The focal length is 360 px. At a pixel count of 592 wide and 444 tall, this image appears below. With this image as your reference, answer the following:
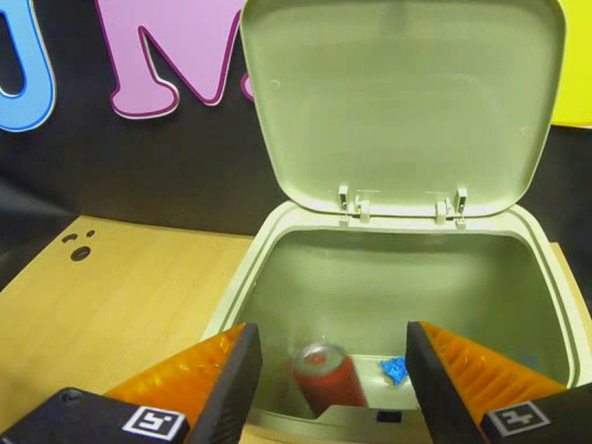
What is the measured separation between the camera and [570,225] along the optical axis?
440mm

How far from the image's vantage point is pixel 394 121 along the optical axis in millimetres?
205

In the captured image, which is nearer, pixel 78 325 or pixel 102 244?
pixel 78 325

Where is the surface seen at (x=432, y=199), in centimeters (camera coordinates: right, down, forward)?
(10.1, -1.7, 24.7)

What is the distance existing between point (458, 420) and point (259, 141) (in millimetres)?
402

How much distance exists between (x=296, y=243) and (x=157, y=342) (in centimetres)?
36.5

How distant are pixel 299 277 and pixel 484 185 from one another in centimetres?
18.5

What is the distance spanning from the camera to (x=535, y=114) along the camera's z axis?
168mm

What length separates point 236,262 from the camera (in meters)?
0.619

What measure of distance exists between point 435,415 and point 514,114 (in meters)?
0.188

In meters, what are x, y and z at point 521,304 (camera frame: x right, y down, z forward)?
(0.166, 0.077, 0.221)

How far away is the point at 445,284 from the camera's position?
32.4cm

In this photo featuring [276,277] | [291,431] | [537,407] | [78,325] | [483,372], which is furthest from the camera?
[78,325]

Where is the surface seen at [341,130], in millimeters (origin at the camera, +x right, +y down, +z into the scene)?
(29, -67, 221)

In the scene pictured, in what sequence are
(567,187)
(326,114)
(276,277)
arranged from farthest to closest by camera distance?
(567,187) > (276,277) > (326,114)

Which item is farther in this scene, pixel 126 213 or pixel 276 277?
pixel 126 213

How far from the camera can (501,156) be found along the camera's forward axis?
20.1cm

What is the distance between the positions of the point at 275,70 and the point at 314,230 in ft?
0.475

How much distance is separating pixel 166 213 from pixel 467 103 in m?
0.589

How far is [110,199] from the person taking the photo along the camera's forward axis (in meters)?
0.638

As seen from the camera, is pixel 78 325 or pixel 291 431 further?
pixel 78 325

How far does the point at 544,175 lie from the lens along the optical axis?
372 mm

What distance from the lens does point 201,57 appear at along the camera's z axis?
33.7 cm
